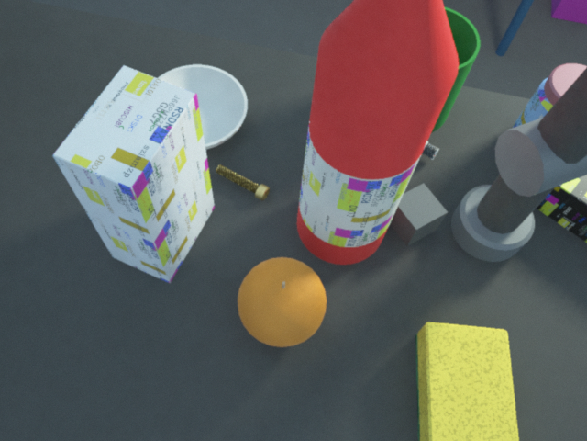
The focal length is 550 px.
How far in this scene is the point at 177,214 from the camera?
1.506 feet

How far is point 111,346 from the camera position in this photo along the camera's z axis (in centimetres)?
48.2

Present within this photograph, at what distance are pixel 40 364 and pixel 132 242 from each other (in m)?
0.139

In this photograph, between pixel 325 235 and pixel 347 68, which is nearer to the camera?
pixel 347 68

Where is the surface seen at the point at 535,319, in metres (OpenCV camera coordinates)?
(0.225, 0.092, 0.516)

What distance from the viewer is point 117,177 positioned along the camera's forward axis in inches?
14.26

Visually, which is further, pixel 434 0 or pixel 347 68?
pixel 347 68

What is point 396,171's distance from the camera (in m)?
0.391

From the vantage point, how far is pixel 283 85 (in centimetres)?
63.1

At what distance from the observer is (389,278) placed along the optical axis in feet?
1.728

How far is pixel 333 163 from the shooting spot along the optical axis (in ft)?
1.288

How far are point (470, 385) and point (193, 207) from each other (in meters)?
0.278

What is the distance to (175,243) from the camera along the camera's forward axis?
1.587 ft

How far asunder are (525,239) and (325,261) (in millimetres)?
187

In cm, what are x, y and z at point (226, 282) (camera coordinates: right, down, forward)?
(-6.4, 5.9, 51.6)

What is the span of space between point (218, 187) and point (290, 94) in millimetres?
147

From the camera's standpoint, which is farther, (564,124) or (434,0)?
(564,124)
